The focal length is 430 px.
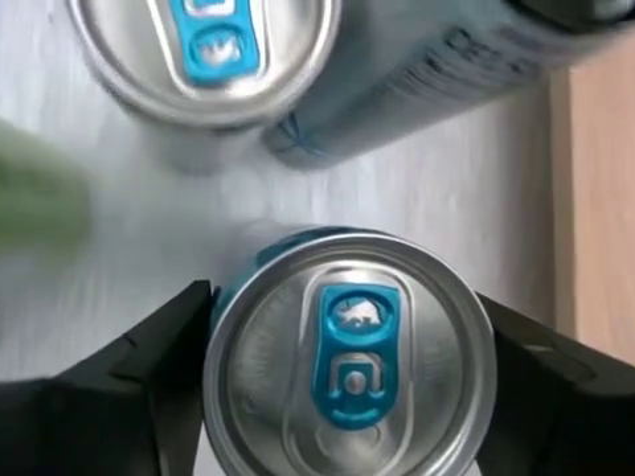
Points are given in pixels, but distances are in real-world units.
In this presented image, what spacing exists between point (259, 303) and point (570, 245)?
0.20m

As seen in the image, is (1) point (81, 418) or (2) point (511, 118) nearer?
(1) point (81, 418)

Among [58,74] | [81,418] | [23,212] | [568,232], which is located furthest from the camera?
[568,232]

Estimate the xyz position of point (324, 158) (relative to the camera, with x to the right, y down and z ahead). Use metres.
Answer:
(0.003, -0.036, 0.193)

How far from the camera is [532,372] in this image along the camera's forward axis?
2.87 inches

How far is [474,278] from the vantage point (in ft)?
0.84

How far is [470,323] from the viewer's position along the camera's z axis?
0.08 meters

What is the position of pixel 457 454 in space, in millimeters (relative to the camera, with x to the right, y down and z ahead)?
(25, 39, 78)

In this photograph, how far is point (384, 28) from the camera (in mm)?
94

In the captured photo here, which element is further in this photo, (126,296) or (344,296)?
(126,296)

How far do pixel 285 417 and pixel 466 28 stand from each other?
0.255 ft

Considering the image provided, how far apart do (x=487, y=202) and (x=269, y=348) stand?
21.3 centimetres

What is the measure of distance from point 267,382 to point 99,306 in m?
0.16

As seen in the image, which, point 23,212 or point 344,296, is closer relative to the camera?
point 344,296

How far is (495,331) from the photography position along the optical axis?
8.3cm

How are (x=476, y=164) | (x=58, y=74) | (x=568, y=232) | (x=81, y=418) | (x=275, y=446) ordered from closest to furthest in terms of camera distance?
(x=81, y=418)
(x=275, y=446)
(x=58, y=74)
(x=568, y=232)
(x=476, y=164)

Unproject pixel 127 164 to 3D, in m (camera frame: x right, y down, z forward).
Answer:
(-0.092, -0.036, 0.200)

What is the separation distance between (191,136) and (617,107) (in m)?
0.22

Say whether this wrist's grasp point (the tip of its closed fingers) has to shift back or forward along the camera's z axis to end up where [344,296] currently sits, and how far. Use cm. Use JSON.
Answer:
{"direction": "back", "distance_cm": 3.3}

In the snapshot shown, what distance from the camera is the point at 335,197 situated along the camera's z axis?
23.0 cm

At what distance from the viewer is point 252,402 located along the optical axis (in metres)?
0.07

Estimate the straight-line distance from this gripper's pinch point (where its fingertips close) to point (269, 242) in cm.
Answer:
11.5

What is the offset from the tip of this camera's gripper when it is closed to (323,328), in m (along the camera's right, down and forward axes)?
(-0.001, -0.003, -0.035)

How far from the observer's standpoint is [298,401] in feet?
0.25

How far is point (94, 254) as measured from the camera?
0.20m

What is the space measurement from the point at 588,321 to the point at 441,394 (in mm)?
181

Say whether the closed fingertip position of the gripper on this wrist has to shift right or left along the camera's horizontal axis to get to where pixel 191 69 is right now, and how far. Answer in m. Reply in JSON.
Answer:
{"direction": "left", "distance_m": 0.027}
